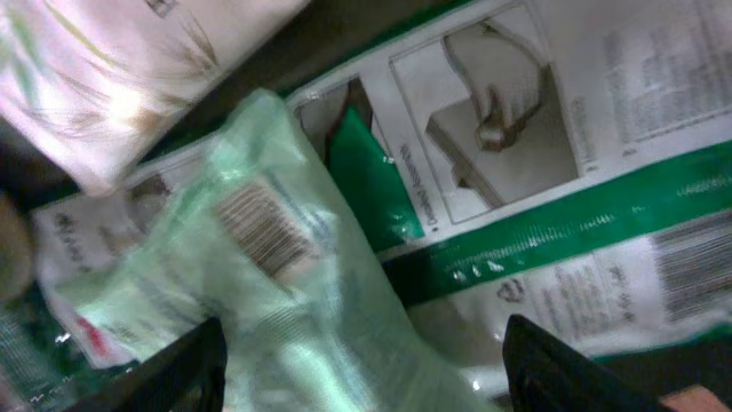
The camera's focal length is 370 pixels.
[INFO] claw tip to the green packet at [255, 258] distance: 3.5 cm.
[INFO] left/right shift for the barcode at [692, 246]: Right: 10.1 cm.
[INFO] depth to the barcode at [692, 246]: 11.3 cm.
